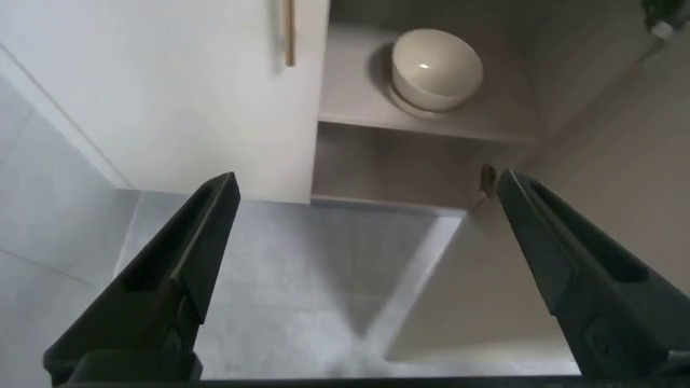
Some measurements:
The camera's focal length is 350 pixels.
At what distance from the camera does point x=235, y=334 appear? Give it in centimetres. That's 80.4 centimetres.
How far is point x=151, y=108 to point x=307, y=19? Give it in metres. It's about 0.283 metres.
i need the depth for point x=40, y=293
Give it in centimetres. It's roughly 63.2 centimetres from the lens.
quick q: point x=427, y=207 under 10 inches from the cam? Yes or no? No.
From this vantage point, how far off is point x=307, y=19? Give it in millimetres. About 417 millimetres.
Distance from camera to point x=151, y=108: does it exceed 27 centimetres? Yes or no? Yes.
